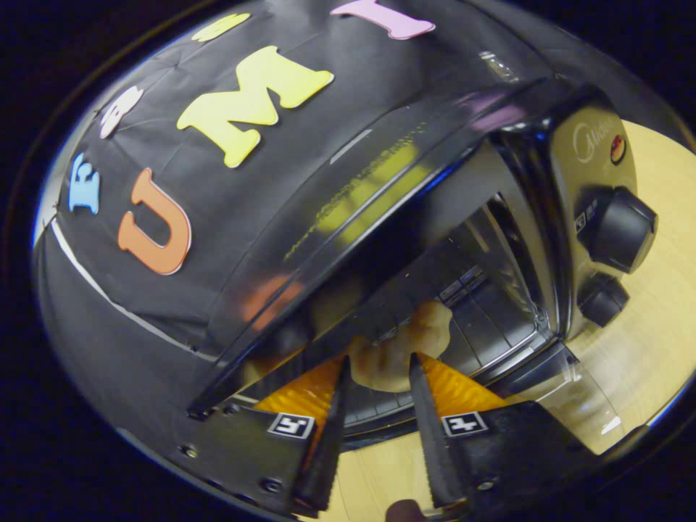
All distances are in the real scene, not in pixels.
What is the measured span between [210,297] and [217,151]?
463 millimetres

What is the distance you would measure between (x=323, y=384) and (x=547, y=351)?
15.4 centimetres

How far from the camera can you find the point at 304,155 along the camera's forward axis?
0.49m

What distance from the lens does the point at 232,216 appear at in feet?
1.75

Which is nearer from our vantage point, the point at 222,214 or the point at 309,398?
the point at 309,398

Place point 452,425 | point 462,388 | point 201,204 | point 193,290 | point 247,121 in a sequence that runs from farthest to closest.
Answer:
1. point 193,290
2. point 201,204
3. point 247,121
4. point 462,388
5. point 452,425

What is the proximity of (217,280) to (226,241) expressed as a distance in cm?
13.5

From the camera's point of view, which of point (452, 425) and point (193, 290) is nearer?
point (452, 425)

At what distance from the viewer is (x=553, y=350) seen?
4.10 inches

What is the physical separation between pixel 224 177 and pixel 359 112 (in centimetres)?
36.8

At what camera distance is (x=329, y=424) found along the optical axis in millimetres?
66

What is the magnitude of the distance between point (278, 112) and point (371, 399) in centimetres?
63.4

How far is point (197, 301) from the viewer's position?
0.60 metres

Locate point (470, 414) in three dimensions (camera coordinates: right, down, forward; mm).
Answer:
(40, 61, 55)

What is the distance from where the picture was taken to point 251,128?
0.44 m

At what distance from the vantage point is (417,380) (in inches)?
3.76

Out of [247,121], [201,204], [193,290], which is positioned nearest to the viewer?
[247,121]

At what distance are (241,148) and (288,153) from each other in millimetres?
127

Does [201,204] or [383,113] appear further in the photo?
[201,204]

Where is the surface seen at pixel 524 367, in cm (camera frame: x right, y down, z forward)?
(12.6, 8.9, 11.6)

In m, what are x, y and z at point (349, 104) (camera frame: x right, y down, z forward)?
(-0.011, -0.415, 0.426)

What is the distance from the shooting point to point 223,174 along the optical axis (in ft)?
1.59

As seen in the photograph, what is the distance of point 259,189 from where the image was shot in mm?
515
